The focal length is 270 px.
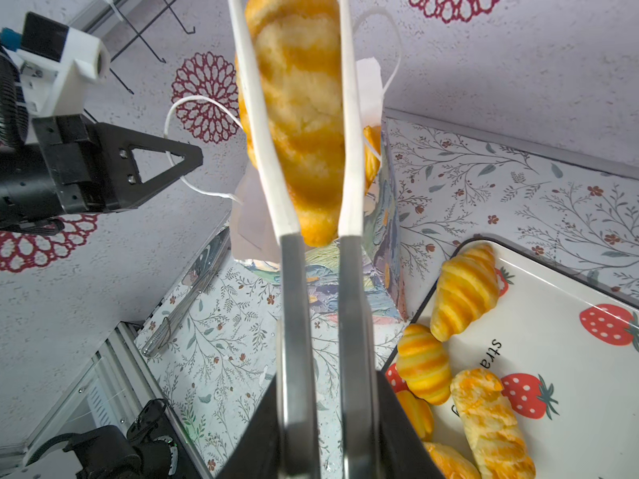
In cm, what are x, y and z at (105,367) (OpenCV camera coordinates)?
(-46.0, 25.8, 60.5)

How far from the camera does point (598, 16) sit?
308 millimetres

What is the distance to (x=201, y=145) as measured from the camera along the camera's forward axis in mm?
616

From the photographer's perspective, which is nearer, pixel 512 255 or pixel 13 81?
pixel 13 81

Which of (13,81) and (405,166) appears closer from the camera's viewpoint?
(13,81)

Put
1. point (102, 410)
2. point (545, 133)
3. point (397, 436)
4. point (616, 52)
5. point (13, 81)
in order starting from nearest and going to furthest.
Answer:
point (397, 436) → point (13, 81) → point (616, 52) → point (545, 133) → point (102, 410)

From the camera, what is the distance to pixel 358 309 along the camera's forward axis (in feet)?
0.240

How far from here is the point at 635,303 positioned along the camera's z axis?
0.324 m

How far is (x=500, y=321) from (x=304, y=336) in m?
0.402

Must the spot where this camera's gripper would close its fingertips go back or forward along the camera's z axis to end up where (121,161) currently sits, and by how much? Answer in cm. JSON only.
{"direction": "forward", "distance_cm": 14.1}

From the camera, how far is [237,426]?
1.478ft

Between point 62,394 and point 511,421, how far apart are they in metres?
0.853

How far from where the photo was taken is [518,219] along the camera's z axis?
41.5cm

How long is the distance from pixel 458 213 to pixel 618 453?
323 mm

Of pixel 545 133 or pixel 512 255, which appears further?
pixel 545 133

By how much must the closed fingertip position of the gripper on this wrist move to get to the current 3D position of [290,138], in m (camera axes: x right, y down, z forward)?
(-0.015, -0.088, 0.016)

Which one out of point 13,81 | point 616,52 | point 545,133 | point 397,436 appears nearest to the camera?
point 397,436

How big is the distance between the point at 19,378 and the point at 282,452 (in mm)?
774

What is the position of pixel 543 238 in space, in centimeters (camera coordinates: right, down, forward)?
(34.1, -0.3, 39.2)

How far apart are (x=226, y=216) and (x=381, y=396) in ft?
2.331

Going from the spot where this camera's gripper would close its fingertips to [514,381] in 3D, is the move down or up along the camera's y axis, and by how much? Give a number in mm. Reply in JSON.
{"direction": "down", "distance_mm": 122}

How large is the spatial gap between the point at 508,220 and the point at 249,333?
0.484m

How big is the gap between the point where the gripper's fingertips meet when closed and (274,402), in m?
0.023

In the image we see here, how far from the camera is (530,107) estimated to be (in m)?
0.437

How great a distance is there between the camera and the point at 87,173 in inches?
8.29

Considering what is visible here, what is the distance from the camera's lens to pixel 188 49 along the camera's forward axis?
522mm

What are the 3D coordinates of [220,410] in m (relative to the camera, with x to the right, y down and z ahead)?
(-0.168, 0.273, 0.473)
